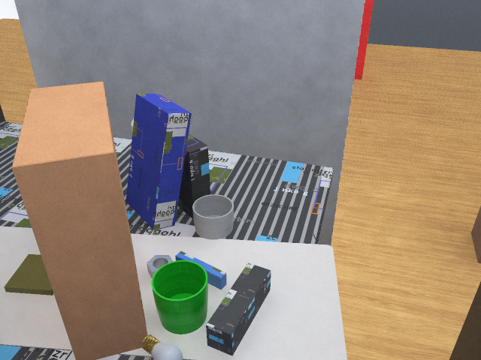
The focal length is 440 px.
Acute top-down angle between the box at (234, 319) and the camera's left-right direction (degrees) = 64
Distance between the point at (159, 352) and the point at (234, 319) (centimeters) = 8.6
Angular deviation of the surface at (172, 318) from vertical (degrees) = 4
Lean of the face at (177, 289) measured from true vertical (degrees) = 5
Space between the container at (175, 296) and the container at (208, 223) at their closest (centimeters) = 11.0
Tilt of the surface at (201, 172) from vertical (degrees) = 0
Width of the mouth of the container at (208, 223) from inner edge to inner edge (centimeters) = 5.7
